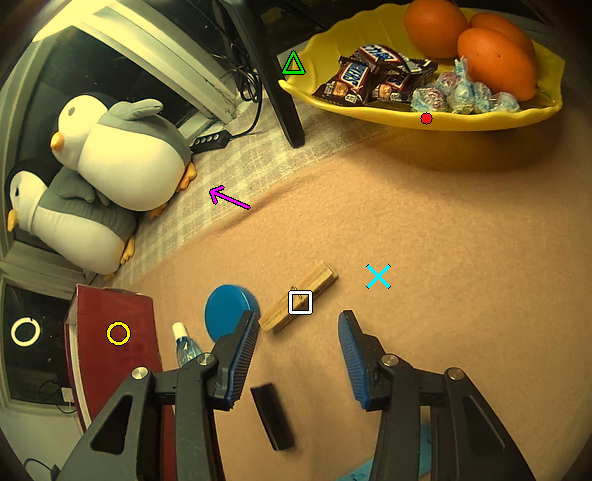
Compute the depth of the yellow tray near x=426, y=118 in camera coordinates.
87 millimeters

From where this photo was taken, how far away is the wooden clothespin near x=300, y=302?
139 millimeters

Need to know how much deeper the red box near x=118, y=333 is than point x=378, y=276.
46 millimeters

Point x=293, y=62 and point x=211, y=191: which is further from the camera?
Point x=211, y=191

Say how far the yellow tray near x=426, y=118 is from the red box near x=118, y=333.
311 millimeters

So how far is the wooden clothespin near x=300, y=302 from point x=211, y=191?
165 millimeters

